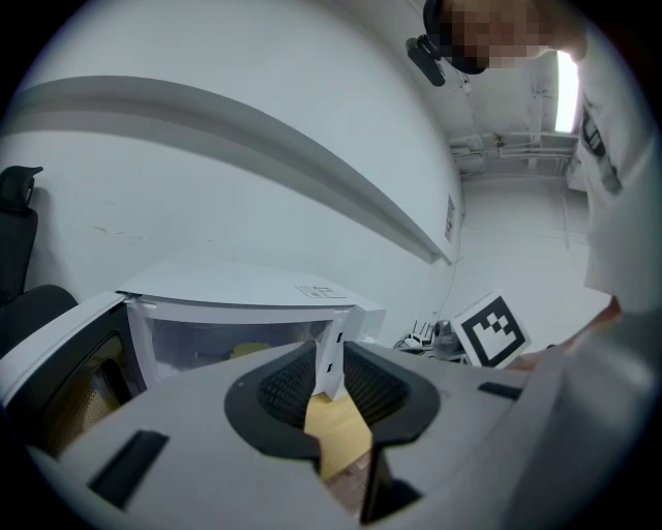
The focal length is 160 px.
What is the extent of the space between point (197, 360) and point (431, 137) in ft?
7.71

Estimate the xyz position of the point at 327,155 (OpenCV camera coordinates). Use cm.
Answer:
(-1.5, -47.2, 59.3)

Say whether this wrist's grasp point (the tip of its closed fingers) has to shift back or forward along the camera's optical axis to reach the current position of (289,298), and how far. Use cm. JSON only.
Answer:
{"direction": "forward", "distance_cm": 13.4}

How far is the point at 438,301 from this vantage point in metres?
2.12

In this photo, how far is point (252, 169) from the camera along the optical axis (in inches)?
21.49

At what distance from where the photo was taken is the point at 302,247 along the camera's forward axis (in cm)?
74.5

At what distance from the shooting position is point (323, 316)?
0.870ft

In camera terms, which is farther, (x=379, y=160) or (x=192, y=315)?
(x=379, y=160)

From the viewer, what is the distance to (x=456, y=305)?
202.2cm

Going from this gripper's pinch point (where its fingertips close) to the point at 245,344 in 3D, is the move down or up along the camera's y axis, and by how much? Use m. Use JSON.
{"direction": "down", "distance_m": 0.133}

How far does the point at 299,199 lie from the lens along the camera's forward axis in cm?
69.6

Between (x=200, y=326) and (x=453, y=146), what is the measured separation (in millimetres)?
3242

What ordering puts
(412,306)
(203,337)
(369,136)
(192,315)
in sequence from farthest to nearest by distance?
(412,306) > (369,136) > (203,337) > (192,315)

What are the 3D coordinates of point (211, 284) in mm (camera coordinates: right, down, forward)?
(-184, 29, 206)

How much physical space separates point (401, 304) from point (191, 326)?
165.7 cm

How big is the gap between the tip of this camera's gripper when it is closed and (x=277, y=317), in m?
0.14

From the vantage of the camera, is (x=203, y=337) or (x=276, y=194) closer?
(x=203, y=337)

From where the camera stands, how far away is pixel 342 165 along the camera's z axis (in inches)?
25.25

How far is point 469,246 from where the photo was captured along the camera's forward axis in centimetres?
204.5

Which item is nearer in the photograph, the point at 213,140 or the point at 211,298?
the point at 211,298

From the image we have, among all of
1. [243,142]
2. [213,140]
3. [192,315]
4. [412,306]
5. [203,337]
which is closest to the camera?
[192,315]

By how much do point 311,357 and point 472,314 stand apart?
14.3 cm

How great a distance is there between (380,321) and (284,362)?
0.29 metres

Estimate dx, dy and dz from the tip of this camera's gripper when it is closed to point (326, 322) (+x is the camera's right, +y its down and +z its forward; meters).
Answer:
(-0.017, 0.058, 0.184)

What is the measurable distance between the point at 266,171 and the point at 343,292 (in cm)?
59.5

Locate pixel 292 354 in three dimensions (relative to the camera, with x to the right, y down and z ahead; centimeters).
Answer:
(-2.4, 5.7, 9.0)

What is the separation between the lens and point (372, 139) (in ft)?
2.31
